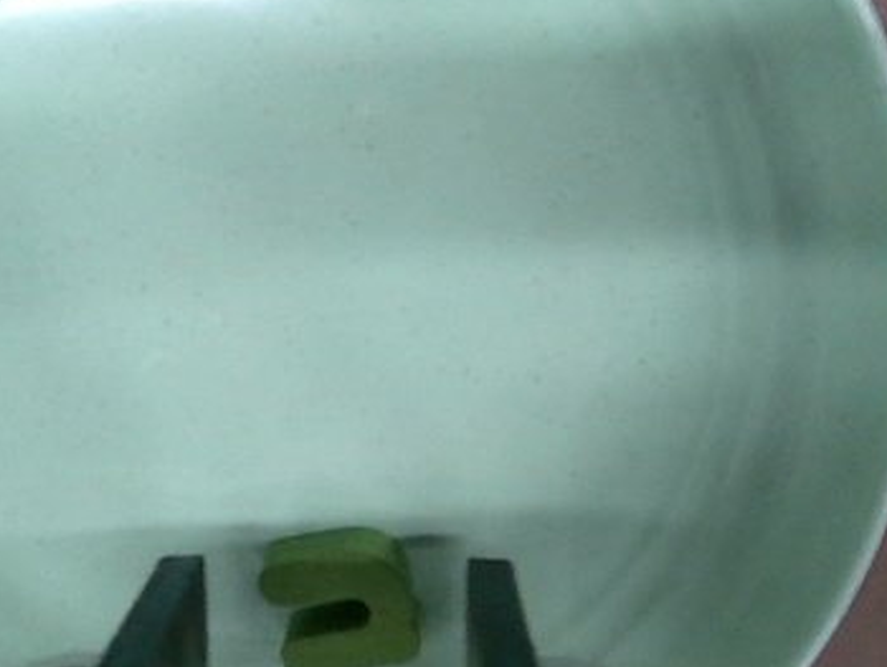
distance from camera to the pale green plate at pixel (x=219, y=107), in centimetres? ~14.8 cm
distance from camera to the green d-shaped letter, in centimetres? ~15.9 cm
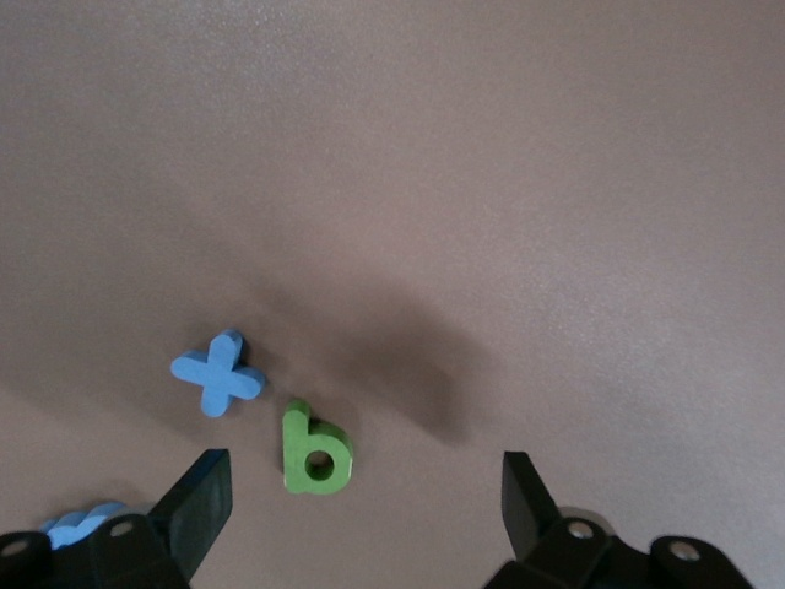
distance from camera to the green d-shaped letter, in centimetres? ~16.2 cm
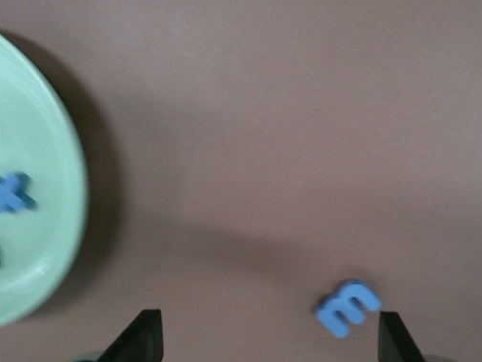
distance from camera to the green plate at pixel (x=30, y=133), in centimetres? ~23.0 cm
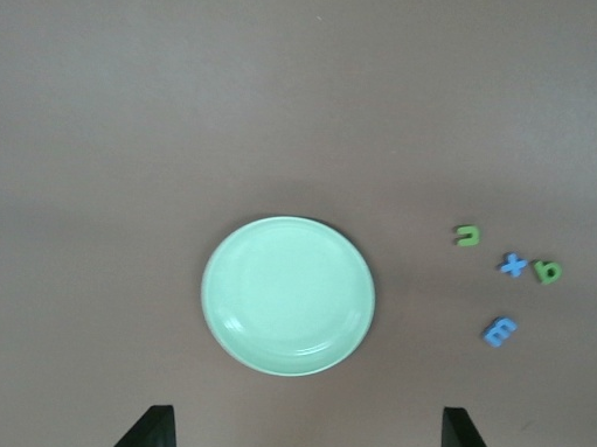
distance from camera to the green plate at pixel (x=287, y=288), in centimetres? ~55.0 cm
